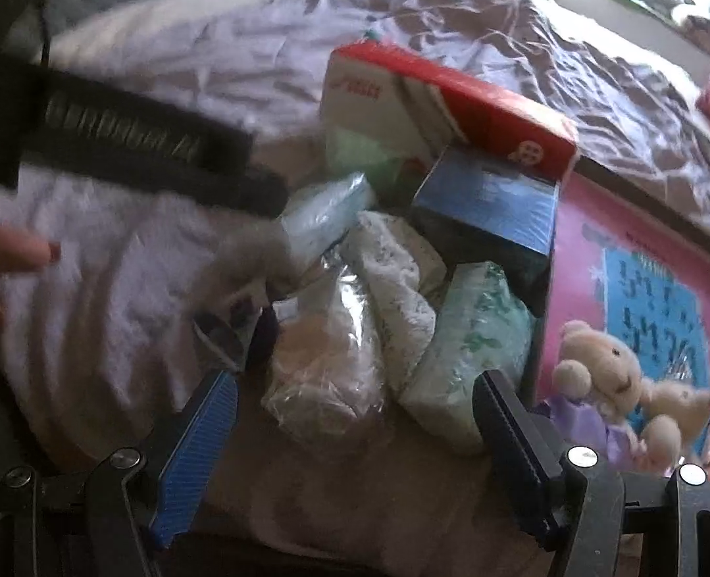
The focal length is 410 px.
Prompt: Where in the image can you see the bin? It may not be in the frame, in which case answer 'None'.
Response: None

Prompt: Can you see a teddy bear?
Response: yes

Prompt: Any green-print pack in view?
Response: yes

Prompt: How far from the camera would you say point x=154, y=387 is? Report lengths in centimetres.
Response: 16.3 cm, roughly.

